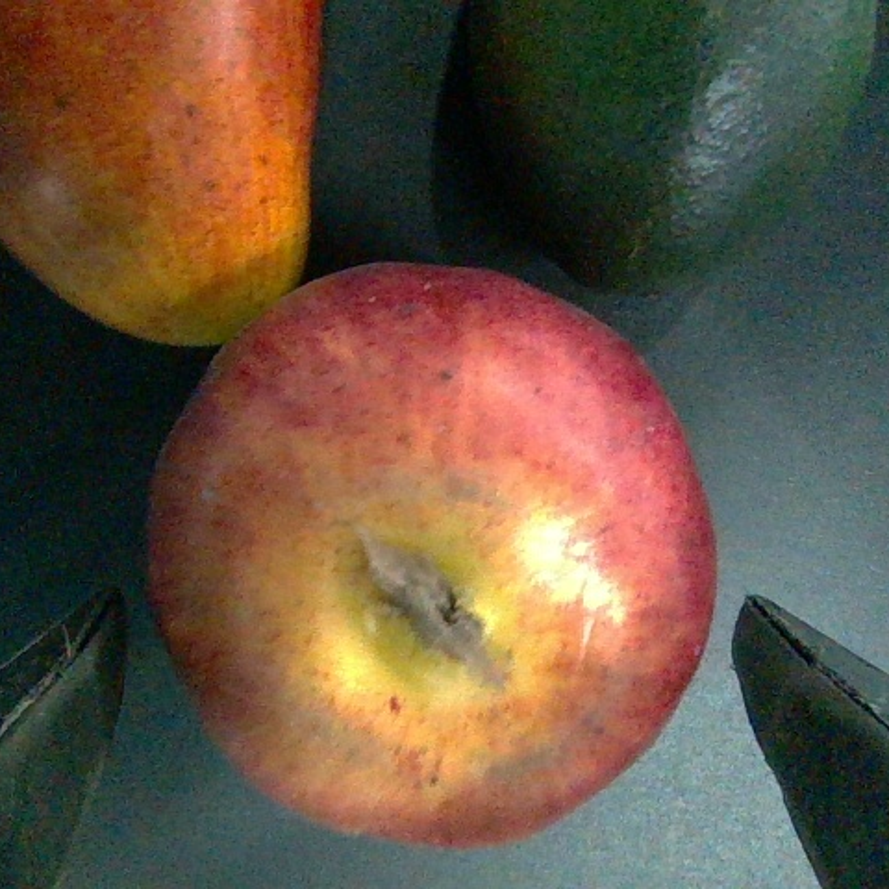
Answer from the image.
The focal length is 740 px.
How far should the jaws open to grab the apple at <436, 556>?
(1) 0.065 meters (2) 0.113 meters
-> (1) 0.065 meters
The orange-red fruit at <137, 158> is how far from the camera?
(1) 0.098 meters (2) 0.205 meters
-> (1) 0.098 meters
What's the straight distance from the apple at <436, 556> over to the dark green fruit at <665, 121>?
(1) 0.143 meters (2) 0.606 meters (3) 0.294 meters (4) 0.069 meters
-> (4) 0.069 meters
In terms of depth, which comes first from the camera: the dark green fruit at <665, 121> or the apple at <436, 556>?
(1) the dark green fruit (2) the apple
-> (2) the apple
